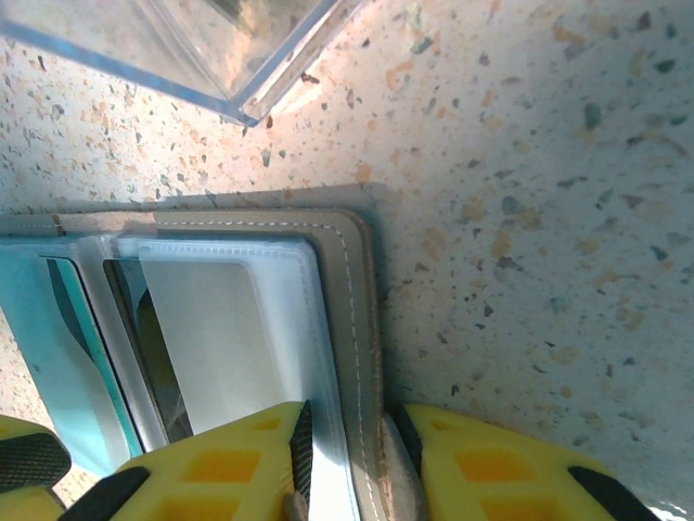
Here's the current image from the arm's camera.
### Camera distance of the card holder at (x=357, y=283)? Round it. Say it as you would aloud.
Eight centimetres.

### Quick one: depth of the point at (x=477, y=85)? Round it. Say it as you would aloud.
Six centimetres.

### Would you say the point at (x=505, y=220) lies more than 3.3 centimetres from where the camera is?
Yep.

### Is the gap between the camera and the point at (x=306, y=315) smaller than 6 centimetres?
Nope.

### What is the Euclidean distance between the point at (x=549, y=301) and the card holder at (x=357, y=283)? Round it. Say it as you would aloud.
Three centimetres.

